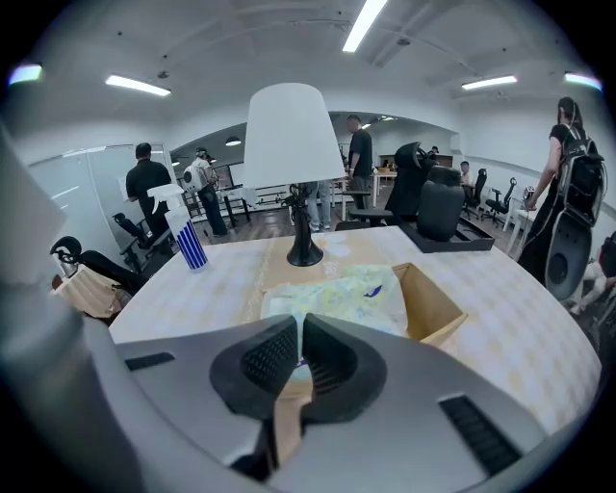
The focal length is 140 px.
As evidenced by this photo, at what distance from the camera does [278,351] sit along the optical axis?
2.96 inches

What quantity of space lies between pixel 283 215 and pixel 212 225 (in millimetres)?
1371

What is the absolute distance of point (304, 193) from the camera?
0.978ft

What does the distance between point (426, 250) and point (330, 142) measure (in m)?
0.365

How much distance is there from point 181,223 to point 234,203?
2920 millimetres

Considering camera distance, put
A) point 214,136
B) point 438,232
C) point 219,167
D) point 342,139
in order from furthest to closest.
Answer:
point 342,139 > point 214,136 > point 219,167 > point 438,232

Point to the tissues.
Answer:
[336,289]

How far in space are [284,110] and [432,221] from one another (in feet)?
1.569

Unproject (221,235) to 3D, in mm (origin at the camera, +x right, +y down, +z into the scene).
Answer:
(-1485, -127, 2315)

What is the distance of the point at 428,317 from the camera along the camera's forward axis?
155 mm

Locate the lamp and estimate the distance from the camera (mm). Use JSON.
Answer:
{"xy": [294, 135], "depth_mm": 214}

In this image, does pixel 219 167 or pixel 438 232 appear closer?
pixel 438 232

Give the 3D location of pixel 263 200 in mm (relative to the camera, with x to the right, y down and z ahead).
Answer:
(-974, -942, 3095)

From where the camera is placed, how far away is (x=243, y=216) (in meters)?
3.152

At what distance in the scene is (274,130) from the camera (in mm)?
212

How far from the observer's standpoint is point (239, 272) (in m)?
0.342

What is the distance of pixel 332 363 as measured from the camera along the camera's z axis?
70 mm

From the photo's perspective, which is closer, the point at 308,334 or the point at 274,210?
the point at 308,334

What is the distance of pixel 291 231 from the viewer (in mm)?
2202
